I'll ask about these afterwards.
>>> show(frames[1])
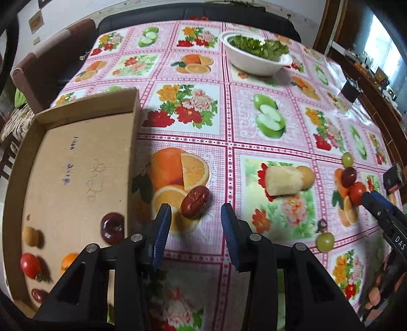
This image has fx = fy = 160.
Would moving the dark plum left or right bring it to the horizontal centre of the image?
right

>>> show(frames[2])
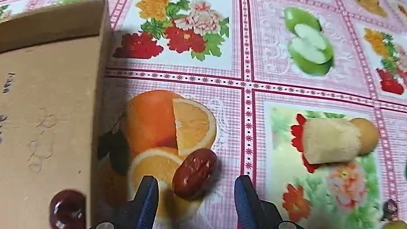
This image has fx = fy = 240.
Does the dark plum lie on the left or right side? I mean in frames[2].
left

